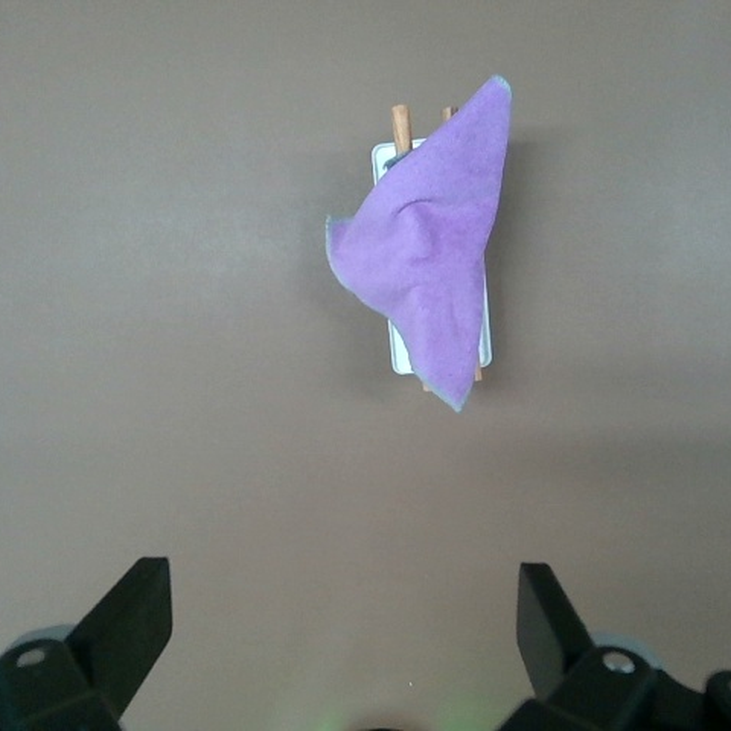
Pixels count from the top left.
- the towel at 407,255 separation from fingertips: 0.372 m.
